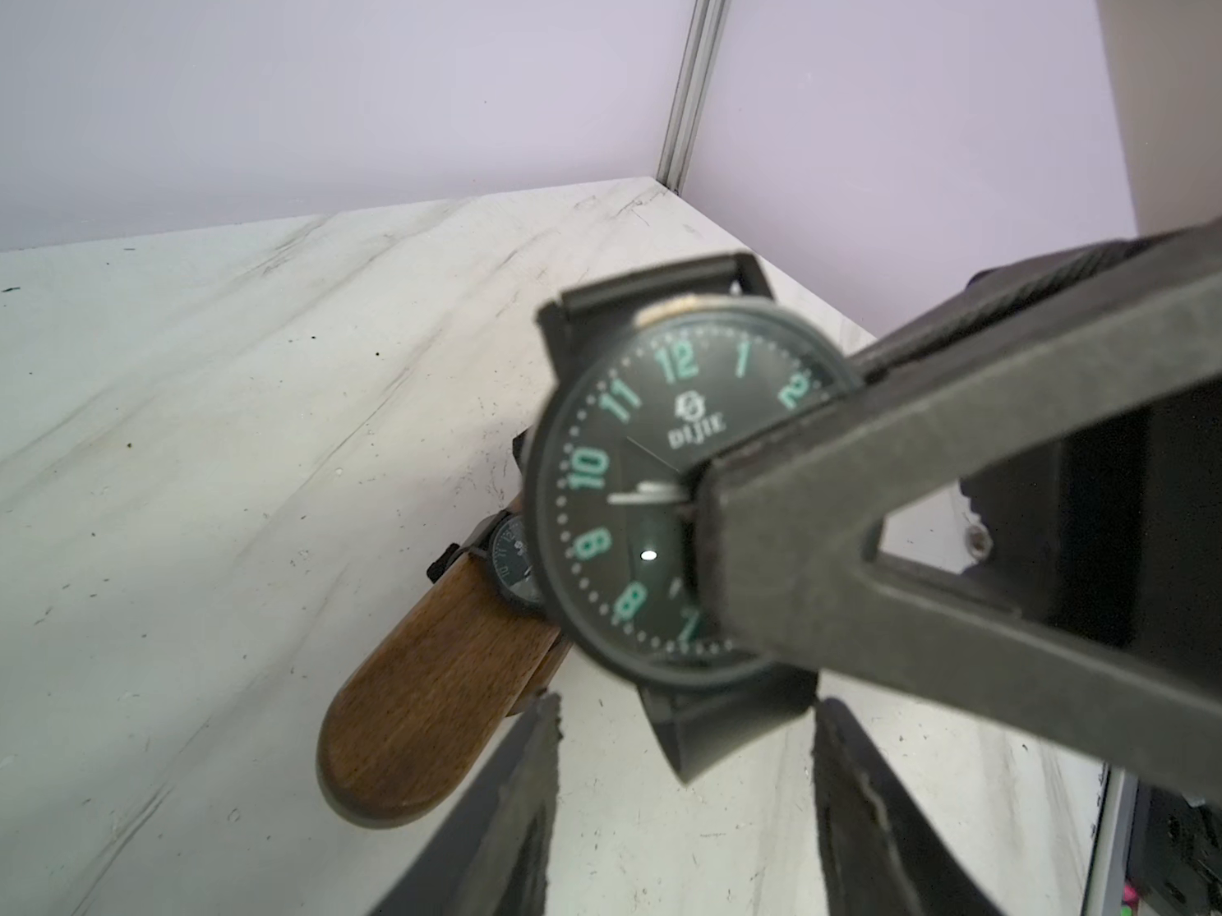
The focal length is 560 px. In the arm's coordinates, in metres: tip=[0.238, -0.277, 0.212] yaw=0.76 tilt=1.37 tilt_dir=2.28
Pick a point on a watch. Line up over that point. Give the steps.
Watch: pixel (668, 494)
Spot straight below the gripper: (693, 729)
Error right in the picture ≈ -0.018 m
Error up in the picture ≈ -0.003 m
Picture right, in the arm's axes = (cos(yaw), sin(yaw)) = (cos(0.76), sin(0.76)) = (0.725, 0.689)
Picture up, in the arm's axes = (-sin(yaw), cos(yaw)) = (-0.689, 0.725)
Move = error right × picture right + error up × picture up = -0.018 × (0.725, 0.689) + (-0.003) × (-0.689, 0.725) = (-0.011, -0.015) m
Goal = tip + move = (0.238, -0.277) + (-0.011, -0.015) = (0.227, -0.292) m
Distance to move = √((-0.011)² + (-0.015)²) = 0.019 m
Lined up before moving (within 0.02 m)? 0.019 < 0.02, so yes
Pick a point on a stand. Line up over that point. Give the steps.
Stand: pixel (430, 689)
Spot straight below the gripper: (693, 729)
Error right in the picture ≈ -0.064 m
Error up in the picture ≈ 0.051 m
Picture right, in the arm's axes = (cos(yaw), sin(yaw)) = (cos(0.76), sin(0.76)) = (0.725, 0.689)
Picture up, in the arm's axes = (-sin(yaw), cos(yaw)) = (-0.689, 0.725)
Move = error right × picture right + error up × picture up = -0.064 × (0.725, 0.689) + 0.051 × (-0.689, 0.725) = (-0.082, -0.007) m
Goal = tip + move = (0.238, -0.277) + (-0.082, -0.007) = (0.156, -0.284) m
Distance to move = √((-0.082)² + (-0.007)²) = 0.082 m
Lined up before moving (within 0.02 m)? 0.082 ≥ 0.02, so no
